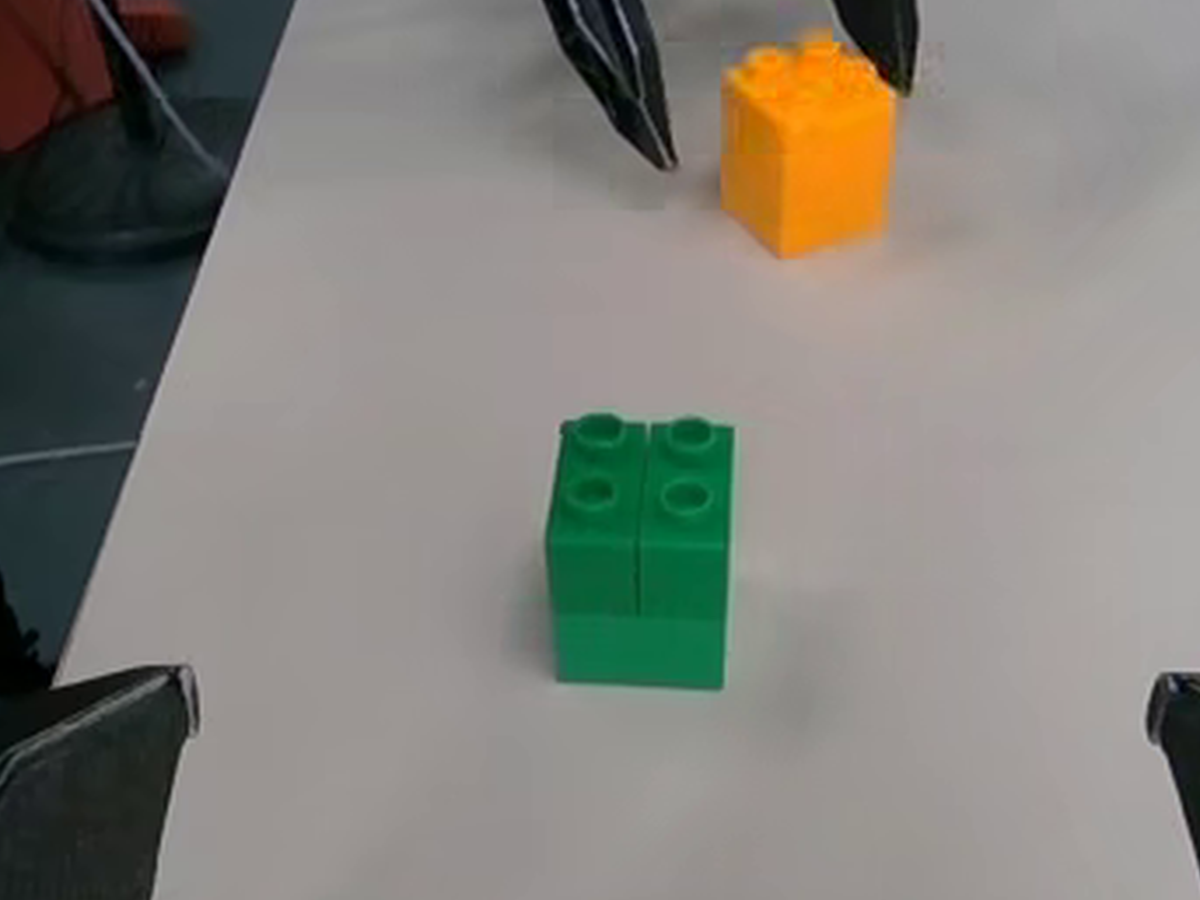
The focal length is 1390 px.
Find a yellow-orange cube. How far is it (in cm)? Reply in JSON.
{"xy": [813, 110], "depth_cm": 31.6}
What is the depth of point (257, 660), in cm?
25.5
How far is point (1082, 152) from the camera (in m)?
0.369
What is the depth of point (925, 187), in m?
0.360
